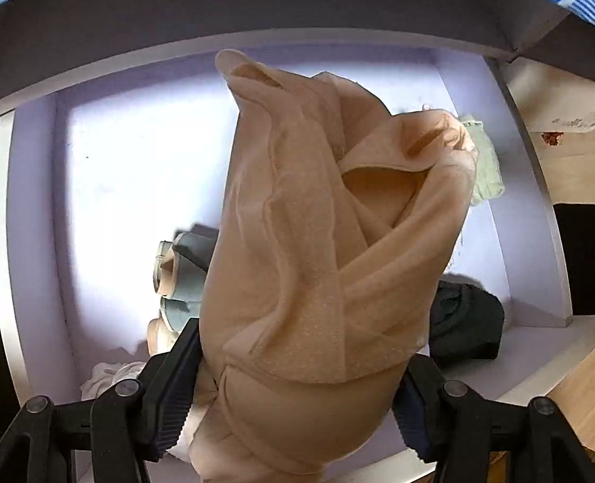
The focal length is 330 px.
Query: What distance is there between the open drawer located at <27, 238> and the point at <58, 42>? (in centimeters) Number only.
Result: 13.1
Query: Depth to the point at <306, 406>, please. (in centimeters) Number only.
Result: 7.5
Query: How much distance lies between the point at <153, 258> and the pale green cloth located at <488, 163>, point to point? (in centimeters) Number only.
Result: 28.6
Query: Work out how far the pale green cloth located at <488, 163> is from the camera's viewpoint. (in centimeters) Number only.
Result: 24.6
